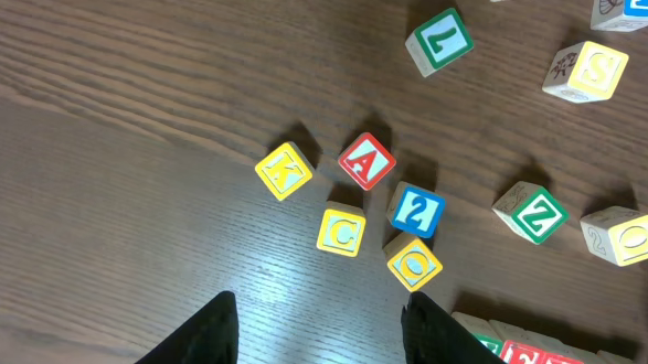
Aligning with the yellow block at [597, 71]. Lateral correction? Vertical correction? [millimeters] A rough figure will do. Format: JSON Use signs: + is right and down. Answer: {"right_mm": 181, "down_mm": -38}
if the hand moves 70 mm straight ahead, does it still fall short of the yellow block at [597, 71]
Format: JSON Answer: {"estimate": true}
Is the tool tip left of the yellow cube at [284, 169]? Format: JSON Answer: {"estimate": false}
